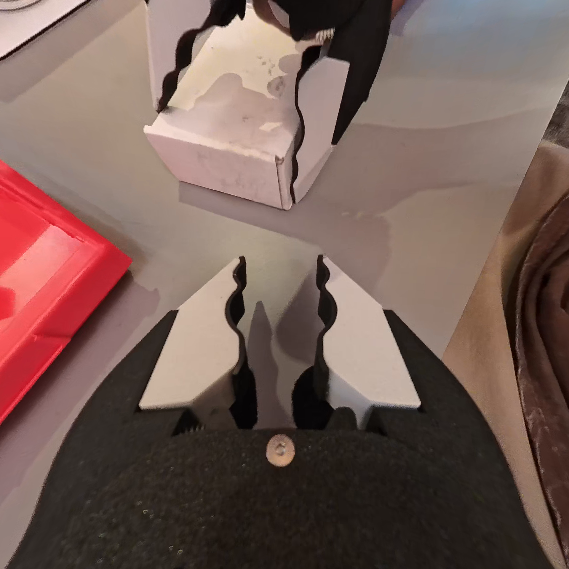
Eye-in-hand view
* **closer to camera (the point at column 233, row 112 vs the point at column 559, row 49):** the point at column 233, row 112
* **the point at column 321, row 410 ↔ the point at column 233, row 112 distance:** 220 mm
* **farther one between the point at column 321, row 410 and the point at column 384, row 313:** the point at column 321, row 410
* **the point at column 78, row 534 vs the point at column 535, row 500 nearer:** the point at column 78, row 534
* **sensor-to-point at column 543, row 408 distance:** 199 mm
